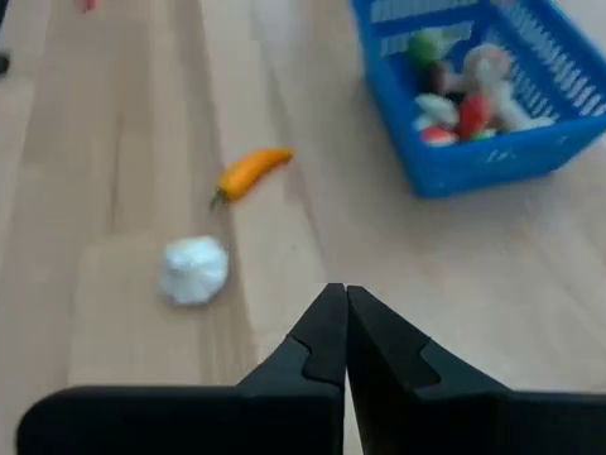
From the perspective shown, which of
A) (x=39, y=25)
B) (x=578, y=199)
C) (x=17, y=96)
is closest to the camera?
(x=578, y=199)

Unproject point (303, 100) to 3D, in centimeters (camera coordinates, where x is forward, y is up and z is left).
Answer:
(29.4, 9.0, 0.0)

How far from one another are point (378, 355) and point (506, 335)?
155 millimetres

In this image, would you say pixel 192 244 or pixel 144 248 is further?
pixel 144 248

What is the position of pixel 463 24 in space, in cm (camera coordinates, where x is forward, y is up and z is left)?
(29.3, 14.6, -11.6)

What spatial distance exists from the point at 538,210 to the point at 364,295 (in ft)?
0.59

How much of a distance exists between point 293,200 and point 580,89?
17.1 centimetres

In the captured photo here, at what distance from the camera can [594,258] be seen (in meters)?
0.21

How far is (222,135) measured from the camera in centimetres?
28.3

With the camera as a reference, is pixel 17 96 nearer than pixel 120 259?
No

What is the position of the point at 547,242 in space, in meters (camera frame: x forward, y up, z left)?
(0.221, -0.008, -0.133)

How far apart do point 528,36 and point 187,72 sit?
0.790ft

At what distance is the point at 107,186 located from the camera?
268 mm

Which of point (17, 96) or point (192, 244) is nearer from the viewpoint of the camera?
point (192, 244)

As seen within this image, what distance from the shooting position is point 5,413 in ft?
0.65

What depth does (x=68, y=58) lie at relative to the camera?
344 millimetres

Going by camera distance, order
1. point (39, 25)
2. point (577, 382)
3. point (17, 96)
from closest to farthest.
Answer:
point (577, 382) < point (17, 96) < point (39, 25)

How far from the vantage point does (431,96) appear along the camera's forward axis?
25.1cm

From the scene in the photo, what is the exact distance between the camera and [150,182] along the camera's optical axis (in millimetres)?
266

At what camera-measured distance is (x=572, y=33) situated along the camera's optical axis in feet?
0.73

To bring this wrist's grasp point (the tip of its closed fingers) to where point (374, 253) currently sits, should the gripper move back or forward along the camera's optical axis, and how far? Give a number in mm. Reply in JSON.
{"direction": "forward", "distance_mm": 118}

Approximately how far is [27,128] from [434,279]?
0.30m

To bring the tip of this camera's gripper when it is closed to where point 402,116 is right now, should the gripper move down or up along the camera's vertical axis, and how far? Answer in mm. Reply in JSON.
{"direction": "up", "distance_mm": 75}

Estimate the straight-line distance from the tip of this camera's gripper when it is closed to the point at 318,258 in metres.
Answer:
0.12

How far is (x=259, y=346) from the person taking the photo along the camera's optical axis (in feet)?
0.67

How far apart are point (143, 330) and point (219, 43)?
239 mm

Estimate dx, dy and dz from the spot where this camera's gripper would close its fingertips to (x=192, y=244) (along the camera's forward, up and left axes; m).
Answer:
(0.101, 0.011, 0.068)
